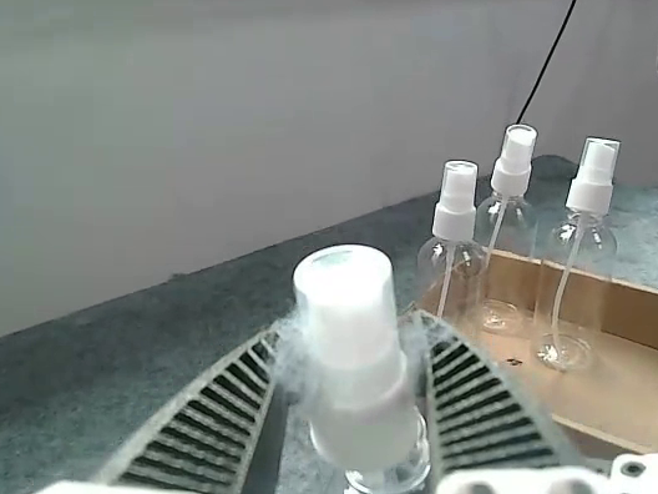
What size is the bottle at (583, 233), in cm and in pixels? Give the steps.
Actual size ≈ 14.7 cm
Endpoints: (556, 368), (602, 139)
Size in pixels = √((602 - 556)² + (368 - 139)²) = 234 px
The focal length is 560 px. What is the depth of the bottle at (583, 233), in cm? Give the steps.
Distance = focal length · actual size / size in pixels = 560 · 14.7 / 234 = 35.2 cm
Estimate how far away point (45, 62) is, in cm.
37.5
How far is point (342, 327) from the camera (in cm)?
10.3
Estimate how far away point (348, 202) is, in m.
0.573
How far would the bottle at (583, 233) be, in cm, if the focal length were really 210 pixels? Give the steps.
Distance = focal length · actual size / size in pixels = 210 · 14.7 / 234 = 13.2 cm
